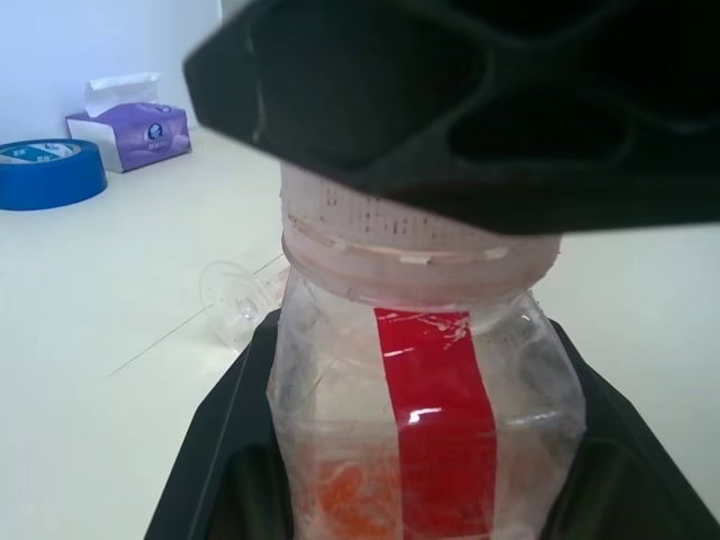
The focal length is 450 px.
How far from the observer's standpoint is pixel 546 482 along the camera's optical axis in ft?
0.199

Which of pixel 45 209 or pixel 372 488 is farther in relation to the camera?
pixel 45 209

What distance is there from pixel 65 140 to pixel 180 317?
38.4 cm

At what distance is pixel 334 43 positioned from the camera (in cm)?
5.3

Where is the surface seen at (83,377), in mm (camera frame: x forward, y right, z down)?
(257, -161, 62)

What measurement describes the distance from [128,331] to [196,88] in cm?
27.3

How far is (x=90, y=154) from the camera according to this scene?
1.646 feet

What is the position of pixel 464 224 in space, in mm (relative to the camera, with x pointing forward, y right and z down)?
(62, 15, -7)

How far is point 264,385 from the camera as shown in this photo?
0.066 metres

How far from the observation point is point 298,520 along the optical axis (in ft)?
0.205

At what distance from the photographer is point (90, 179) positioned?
1.635ft

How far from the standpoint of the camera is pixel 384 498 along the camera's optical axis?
0.059 m

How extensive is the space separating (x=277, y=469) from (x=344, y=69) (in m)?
0.053

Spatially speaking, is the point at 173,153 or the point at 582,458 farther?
the point at 173,153

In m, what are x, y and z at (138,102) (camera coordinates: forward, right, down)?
(0.600, -0.301, -0.231)

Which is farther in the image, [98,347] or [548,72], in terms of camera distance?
[98,347]

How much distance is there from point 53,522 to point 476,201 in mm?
224

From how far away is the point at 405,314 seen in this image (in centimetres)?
6.2

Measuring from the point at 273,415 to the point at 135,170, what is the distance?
61.5 centimetres

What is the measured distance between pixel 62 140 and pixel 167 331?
39.5 cm

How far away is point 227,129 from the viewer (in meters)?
0.067

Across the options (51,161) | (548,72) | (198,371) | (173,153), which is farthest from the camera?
(173,153)

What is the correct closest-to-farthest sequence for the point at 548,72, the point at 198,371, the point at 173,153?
the point at 548,72 < the point at 198,371 < the point at 173,153
